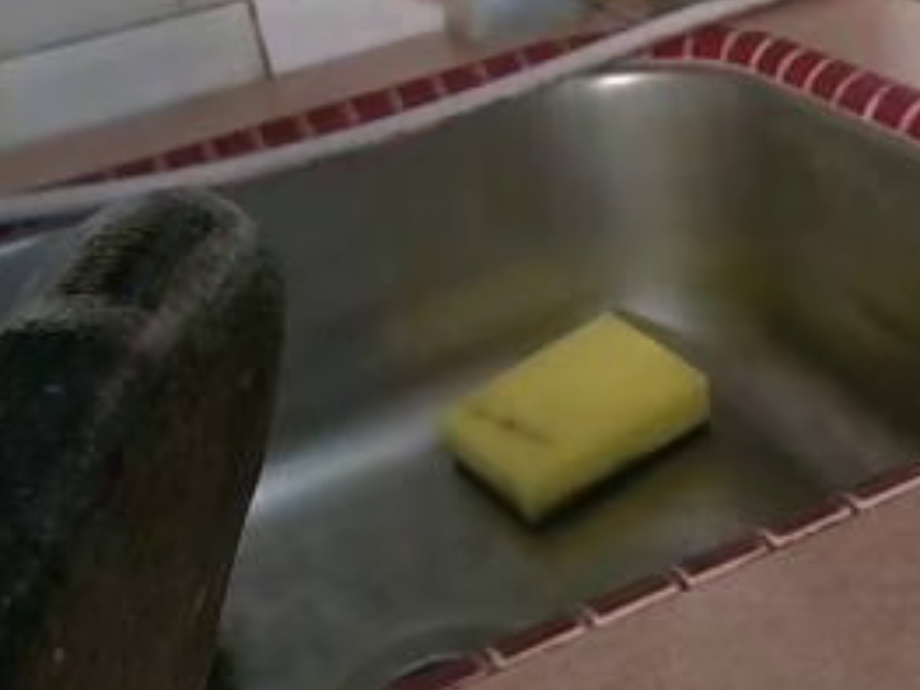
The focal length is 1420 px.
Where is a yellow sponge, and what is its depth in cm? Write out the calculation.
Pixel: (596, 401)
Edges: (475, 475), (674, 357)
Apparent span = √((674 - 475)² + (475 - 357)²) = 231 px
True span ≈ 9.6 cm
Distance from the camera = focal length · true span / apparent span = 1420 · 9.6 / 231 = 59.0 cm
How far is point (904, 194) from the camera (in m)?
0.483
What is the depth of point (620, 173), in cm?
60.0
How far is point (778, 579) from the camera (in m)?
0.265
